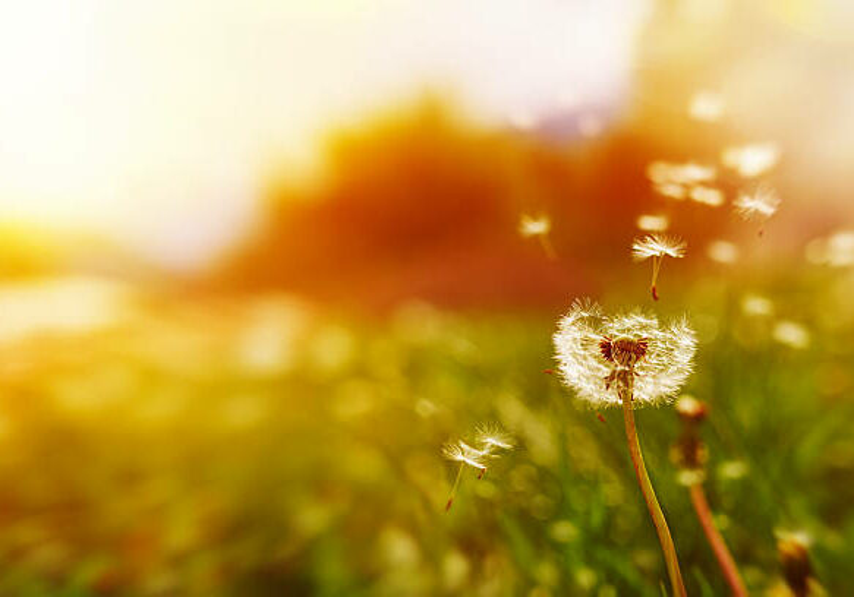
The camera sees the white dandelion puff near (621, 353) at a depth of 345 mm.
Checking the spot at (693, 466) against the spot at (591, 346), the one with less depth is the spot at (591, 346).
The scene depth at the spot at (617, 357) is 345 mm.
The direct distance between the spot at (617, 357) and the white dandelion puff near (621, 353) works out to 2 mm.
From the lens, the spot at (665, 365) is about 358 mm away.
